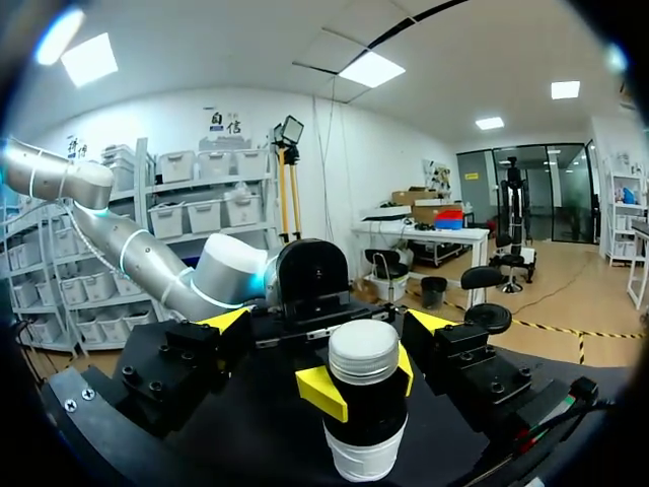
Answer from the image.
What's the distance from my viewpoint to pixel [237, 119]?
69.9 inches.

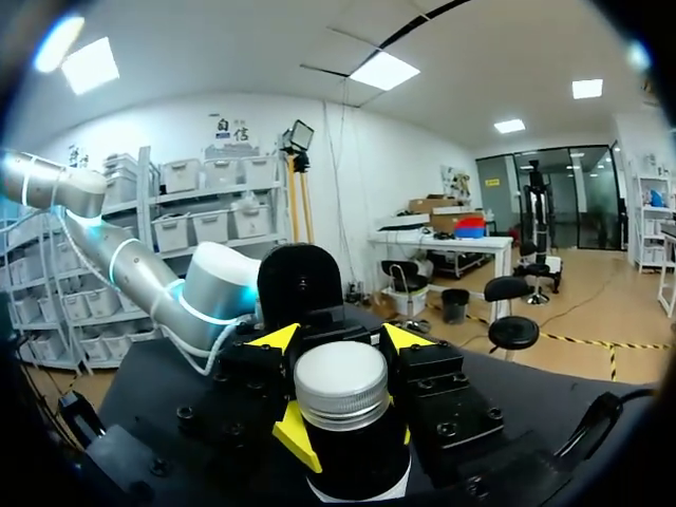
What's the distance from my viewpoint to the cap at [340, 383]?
2.9 inches.

